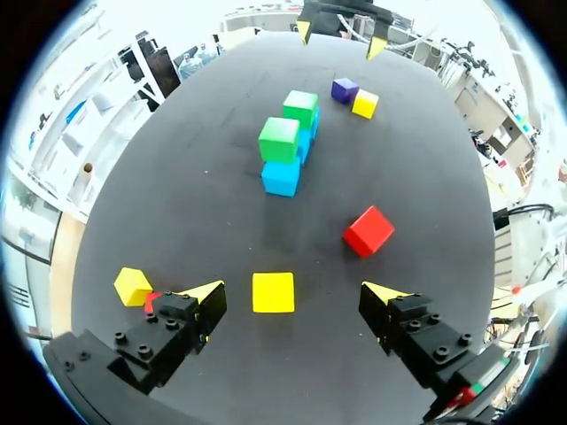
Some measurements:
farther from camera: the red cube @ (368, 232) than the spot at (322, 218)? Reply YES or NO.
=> NO
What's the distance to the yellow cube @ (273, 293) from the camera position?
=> about 13 centimeters
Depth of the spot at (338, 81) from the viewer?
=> about 23 centimeters
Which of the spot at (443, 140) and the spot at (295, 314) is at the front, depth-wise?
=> the spot at (295, 314)
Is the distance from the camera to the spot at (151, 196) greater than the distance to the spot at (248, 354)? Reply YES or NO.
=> YES
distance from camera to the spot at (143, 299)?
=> about 14 centimeters
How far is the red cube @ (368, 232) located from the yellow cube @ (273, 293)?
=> about 9 centimeters
